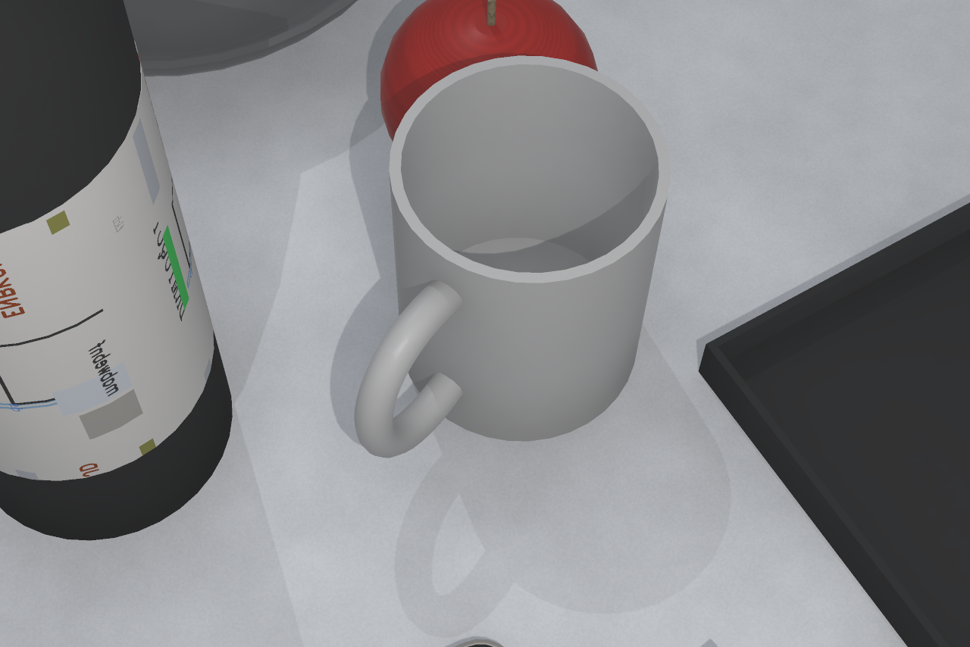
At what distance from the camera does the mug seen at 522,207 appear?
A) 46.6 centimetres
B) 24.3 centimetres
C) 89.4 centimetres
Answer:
A)
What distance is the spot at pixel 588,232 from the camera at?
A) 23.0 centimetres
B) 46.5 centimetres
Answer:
B)
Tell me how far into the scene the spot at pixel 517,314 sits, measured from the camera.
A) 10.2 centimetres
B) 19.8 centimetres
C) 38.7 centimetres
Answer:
C)
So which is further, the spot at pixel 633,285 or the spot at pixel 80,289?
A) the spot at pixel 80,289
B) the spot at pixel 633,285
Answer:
B)
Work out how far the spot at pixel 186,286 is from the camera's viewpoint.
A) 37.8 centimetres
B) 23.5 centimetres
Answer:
A)
